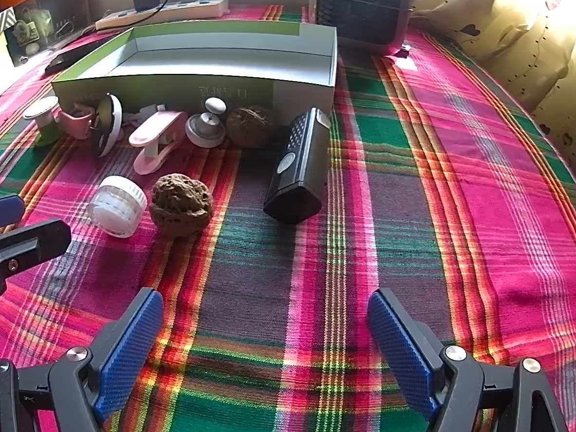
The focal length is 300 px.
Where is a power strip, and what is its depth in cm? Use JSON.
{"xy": [206, 8], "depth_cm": 41.4}
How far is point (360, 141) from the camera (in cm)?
18.9
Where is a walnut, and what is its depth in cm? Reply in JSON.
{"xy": [182, 203], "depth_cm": 12.4}
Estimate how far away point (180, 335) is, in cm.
11.1
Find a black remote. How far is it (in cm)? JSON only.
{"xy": [295, 192], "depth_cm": 12.8}
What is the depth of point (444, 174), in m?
0.170
